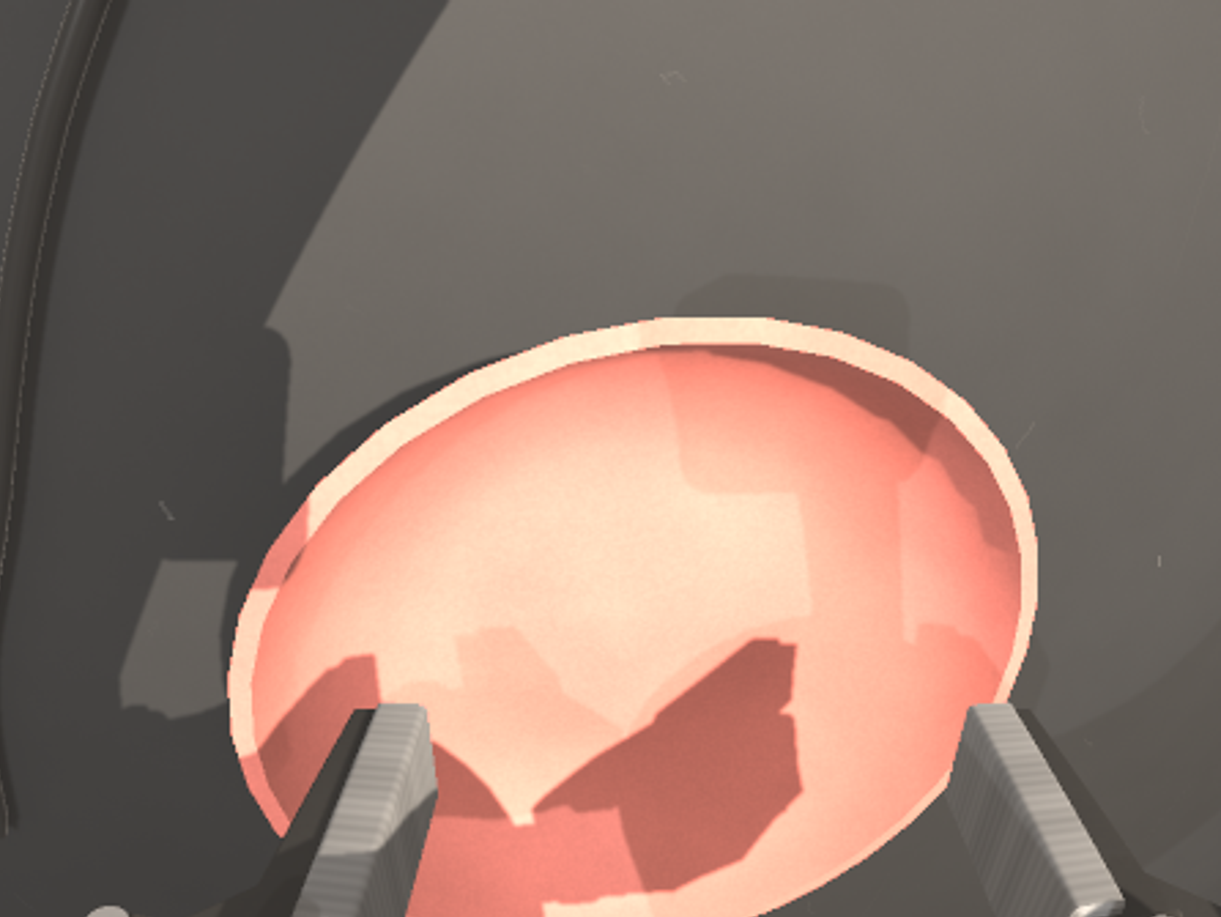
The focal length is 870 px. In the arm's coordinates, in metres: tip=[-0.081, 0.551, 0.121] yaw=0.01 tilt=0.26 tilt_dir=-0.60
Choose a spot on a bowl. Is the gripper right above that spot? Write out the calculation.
Bowl: at (647, 622)
Where the gripper would land: (629, 567)
Gap right in the picture ≈ 0.003 m
Gap up in the picture ≈ -0.011 m
Picture right, in the arm's axes = (cos(yaw), sin(yaw)) = (cos(0.01), sin(0.01)) = (1.000, 0.010)
Picture up, in the arm's axes = (-sin(yaw), cos(yaw)) = (-0.010, 1.000)
Move = gap right × picture right + gap up × picture up = 0.003 × (1.000, 0.010) + (-0.011) × (-0.010, 1.000) = (0.003, -0.011) m
Target = tip + move = (-0.081, 0.551) + (0.003, -0.011) = (-0.078, 0.540) m
Length of the move = √(0.003² + (-0.011)²) = 0.011 m
Lined up (within 0.02 m)? 0.011 < 0.02, so yes
